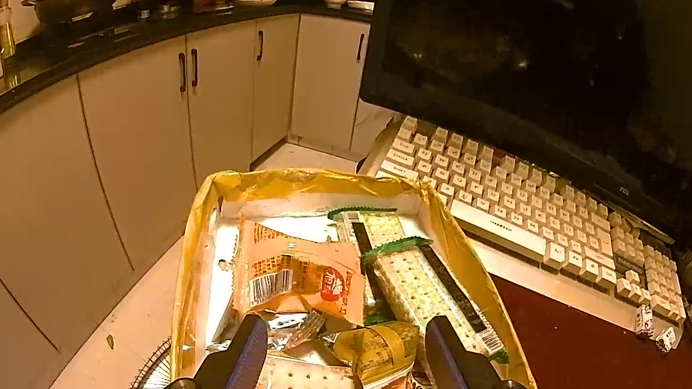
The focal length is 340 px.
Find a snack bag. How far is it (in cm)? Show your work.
Position in the image: (282, 273)
Edges: (234, 264), (364, 278)
Size in pixels = √((364 - 234)² + (278 - 264)²) = 131 px
True size ≈ 7.7 cm
Depth = focal length × true size / size in pixels = 340 × 7.7 / 131 = 20.0 cm
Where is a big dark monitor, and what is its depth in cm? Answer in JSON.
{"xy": [569, 9], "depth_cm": 22.8}
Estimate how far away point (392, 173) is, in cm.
31.8
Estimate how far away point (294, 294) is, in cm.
19.4
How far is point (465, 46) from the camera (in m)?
0.305
